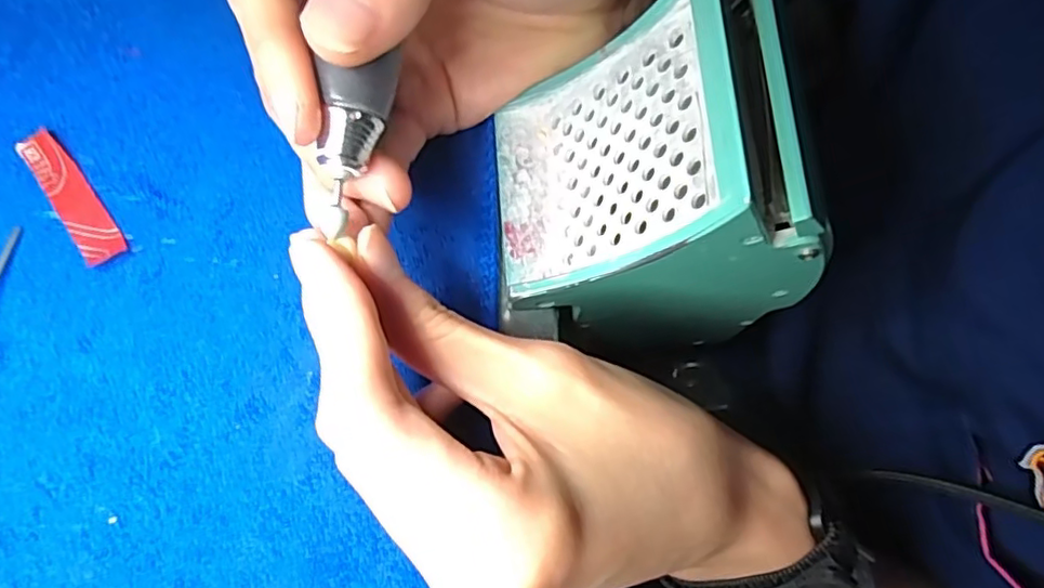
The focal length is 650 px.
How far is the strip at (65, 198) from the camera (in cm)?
22.3
